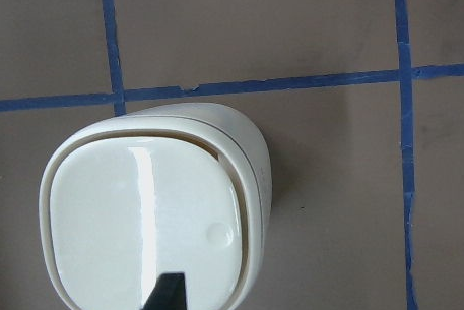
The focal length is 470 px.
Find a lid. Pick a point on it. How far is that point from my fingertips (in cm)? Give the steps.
Where the fingertips would meet: at (326, 280), depth ≈ 16.0 cm
Lid: at (143, 206), depth ≈ 26.5 cm
Ahead = object depth - fingertip depth = 26.5 - 16.0 = 10.5 cm
Right of the fingertips ≈ -9.5 cm
Down from the fingertips ≈ -0.3 cm
Straight-line distance = √(ahead² + right² + down²) = √(10.5² + (-9.5)² + (-0.3)²) = 14.2 cm
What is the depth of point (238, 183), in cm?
26.5
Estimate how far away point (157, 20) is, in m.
0.386
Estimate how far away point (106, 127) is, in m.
0.261
